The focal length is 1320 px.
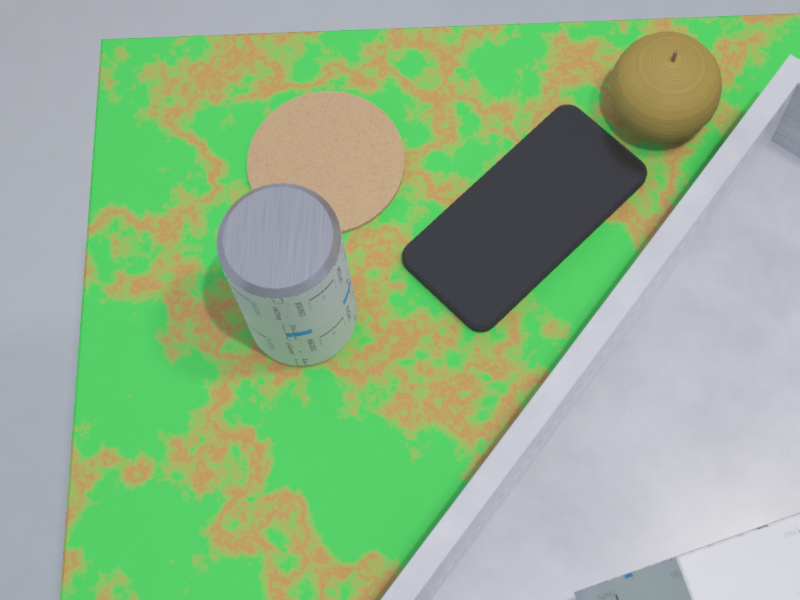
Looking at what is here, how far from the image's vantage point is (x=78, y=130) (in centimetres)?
192.5

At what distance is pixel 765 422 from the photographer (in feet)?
2.51

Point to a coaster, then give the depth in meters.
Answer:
(331, 154), 0.837 meters

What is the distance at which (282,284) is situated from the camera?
0.68 m

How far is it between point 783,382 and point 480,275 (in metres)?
0.19

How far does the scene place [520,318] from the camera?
0.80 m

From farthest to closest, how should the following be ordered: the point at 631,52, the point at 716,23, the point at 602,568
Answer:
1. the point at 716,23
2. the point at 631,52
3. the point at 602,568

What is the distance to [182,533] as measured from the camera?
760 mm

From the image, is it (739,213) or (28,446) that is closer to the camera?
(739,213)

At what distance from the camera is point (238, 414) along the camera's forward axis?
783 mm

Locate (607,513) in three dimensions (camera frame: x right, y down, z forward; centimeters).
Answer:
(11.8, 12.1, 75.0)

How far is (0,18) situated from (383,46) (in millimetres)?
1303

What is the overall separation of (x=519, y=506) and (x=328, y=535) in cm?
11.0

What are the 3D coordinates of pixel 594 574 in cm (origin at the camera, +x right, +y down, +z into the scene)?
(10.9, 15.4, 73.9)

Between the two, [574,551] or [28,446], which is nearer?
[574,551]

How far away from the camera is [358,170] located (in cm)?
83.2

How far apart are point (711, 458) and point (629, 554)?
0.243ft

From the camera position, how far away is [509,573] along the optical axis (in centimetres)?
74.1
